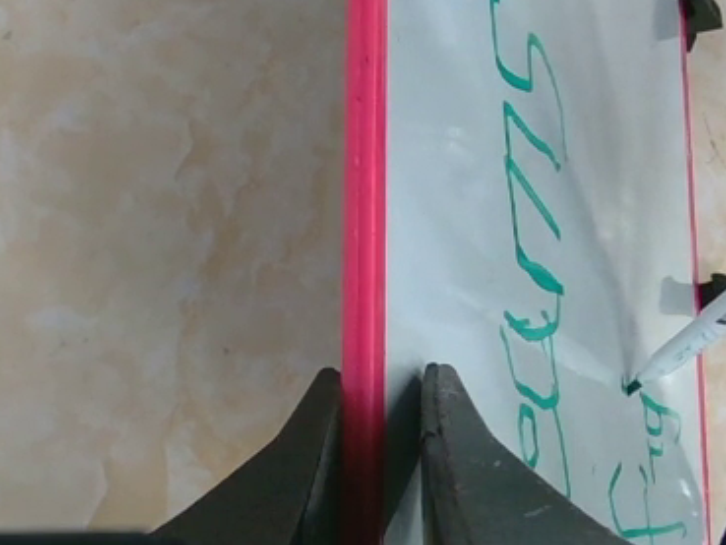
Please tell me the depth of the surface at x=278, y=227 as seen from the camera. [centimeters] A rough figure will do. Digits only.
38

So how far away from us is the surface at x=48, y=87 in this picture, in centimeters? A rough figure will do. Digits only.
36

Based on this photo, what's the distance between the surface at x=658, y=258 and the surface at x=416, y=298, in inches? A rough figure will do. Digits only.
8

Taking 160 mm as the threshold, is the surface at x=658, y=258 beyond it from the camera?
yes

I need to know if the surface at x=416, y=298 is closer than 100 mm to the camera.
no

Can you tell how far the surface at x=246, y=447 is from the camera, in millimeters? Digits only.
356

